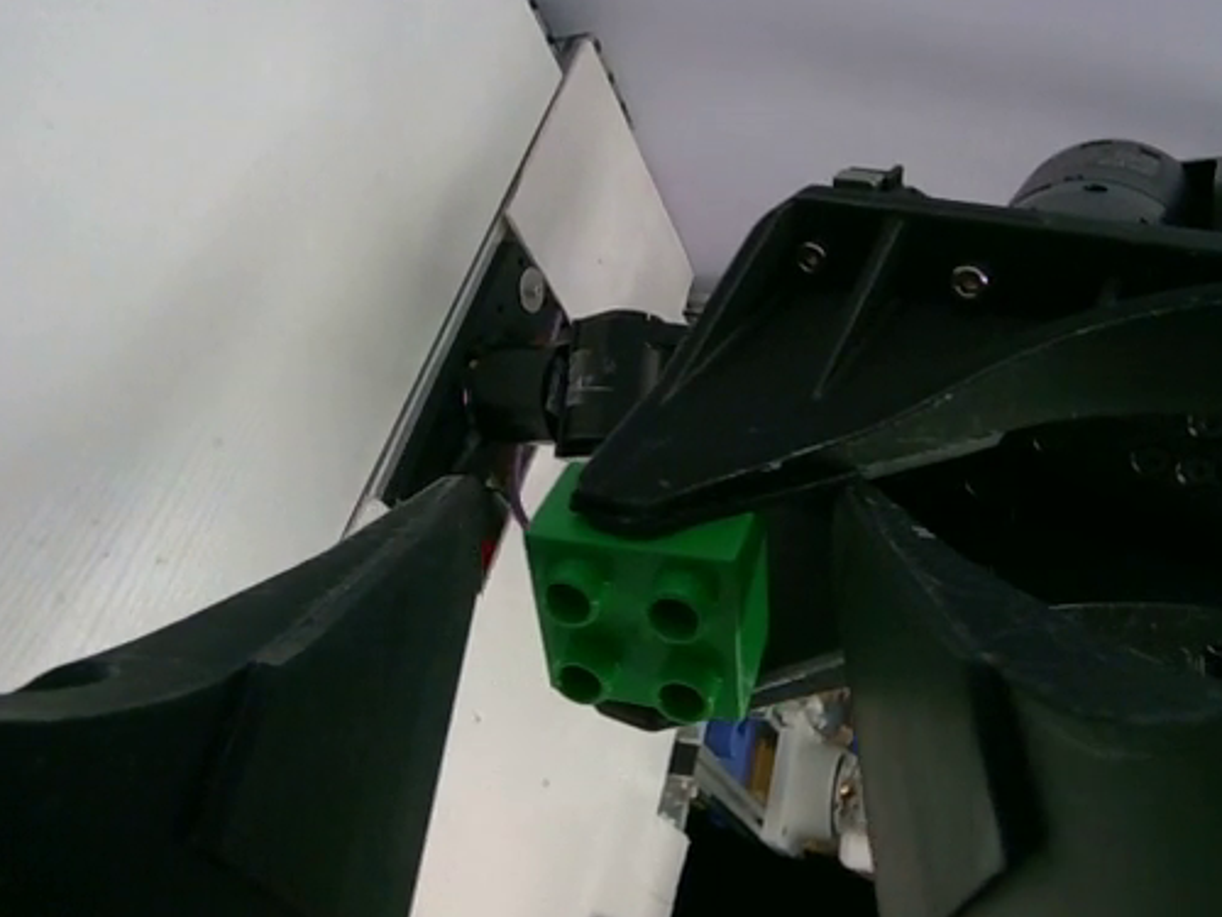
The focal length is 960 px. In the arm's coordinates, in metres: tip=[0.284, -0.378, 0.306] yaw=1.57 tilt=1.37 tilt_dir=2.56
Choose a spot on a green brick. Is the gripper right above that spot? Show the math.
Green brick: at (656, 624)
Going straight down, the gripper lands at: (651, 498)
Offset right in the image ≈ -0.014 m
Offset up in the image ≈ -0.017 m
Image right, in the arm's axes = (cos(yaw), sin(yaw)) = (cos(1.57), sin(1.57)) = (0.001, 1.000)
Image up, in the arm's axes = (-sin(yaw), cos(yaw)) = (-1.000, 0.001)
Move = offset right · image right + offset up · image up = -0.014 · (0.001, 1.000) + (-0.017) · (-1.000, 0.001) = (0.017, -0.014) m
Target = tip + move = (0.284, -0.378) + (0.017, -0.014) = (0.301, -0.392) m
Distance to move = √(0.017² + (-0.014)²) = 0.022 m
Lined up (within 0.02 m)? 0.022 ≥ 0.02, so no
